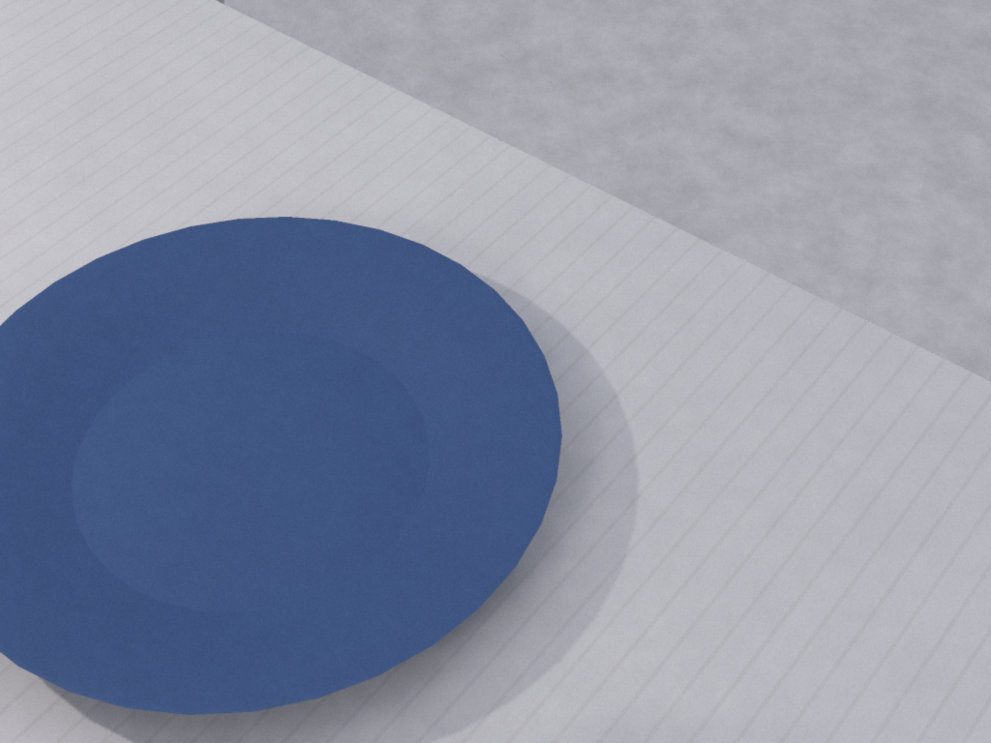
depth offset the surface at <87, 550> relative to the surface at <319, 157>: -166 mm
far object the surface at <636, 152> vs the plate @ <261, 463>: the surface at <636, 152>
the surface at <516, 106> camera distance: 2254 mm
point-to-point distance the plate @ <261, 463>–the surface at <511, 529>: 114 mm
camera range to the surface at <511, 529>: 547 mm
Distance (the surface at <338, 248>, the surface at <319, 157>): 92 mm
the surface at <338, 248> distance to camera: 654 mm
